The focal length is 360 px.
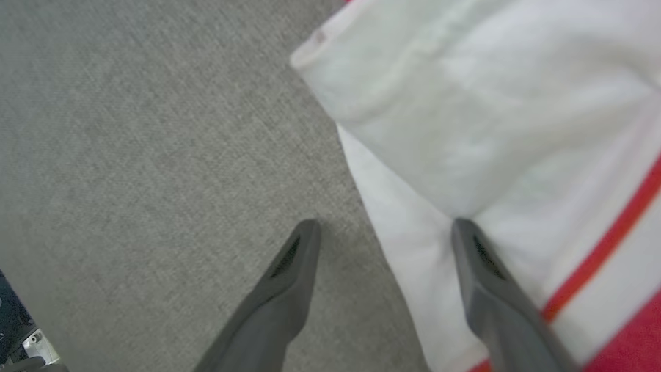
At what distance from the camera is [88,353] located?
0.145 metres

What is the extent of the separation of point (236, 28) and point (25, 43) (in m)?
0.082

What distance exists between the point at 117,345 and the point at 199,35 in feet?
0.375

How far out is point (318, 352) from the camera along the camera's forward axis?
0.115m

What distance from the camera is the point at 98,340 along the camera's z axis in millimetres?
142

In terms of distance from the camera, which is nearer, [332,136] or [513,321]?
[513,321]

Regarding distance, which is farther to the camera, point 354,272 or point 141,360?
point 141,360

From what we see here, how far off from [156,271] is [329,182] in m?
0.070

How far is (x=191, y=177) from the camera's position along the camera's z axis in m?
0.122

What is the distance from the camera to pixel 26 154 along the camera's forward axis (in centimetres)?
14.4

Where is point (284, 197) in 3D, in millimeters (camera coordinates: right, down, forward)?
(-14, 4, 114)

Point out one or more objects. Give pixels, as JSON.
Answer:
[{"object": "white sleeve", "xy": [499, 96]}]

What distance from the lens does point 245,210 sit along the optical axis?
0.386 ft

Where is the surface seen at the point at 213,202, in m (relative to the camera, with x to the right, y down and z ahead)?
(-0.037, 0.006, 0.121)

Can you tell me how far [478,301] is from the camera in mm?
78

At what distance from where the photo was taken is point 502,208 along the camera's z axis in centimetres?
9.3

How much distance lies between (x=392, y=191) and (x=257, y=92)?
5.1cm

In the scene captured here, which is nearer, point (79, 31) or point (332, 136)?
point (332, 136)
